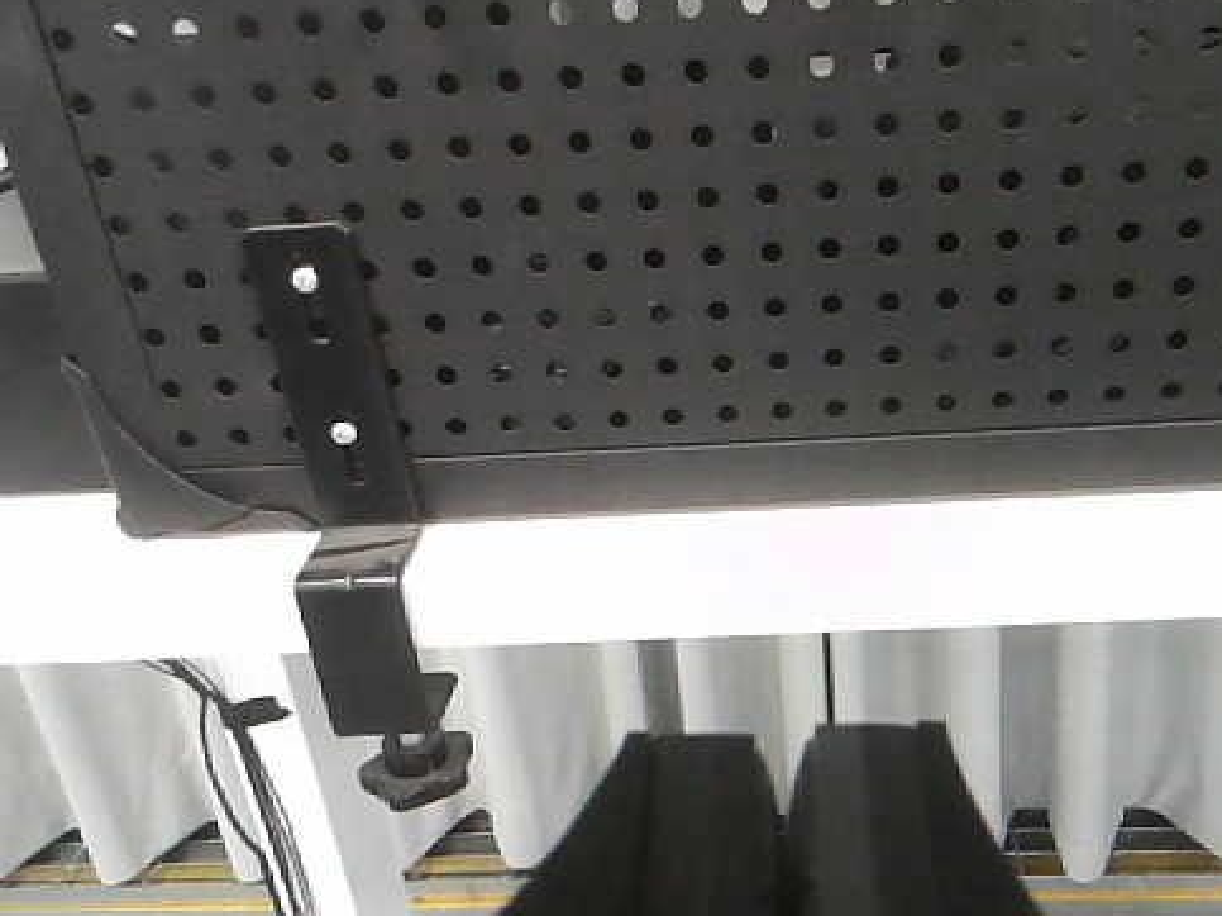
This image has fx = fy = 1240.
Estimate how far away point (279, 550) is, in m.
0.38
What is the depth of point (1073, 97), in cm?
31.7
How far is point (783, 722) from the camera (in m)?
1.28
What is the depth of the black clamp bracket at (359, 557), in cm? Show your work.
Real size ≈ 18.4 cm
Endpoints: (289, 226), (412, 808)
Size in the image = √((412 - 289)² + (808 - 226)²) = 595 px
Distance = focal length × real size / size in the image = 1240 × 18.4 / 595 = 38.3 cm
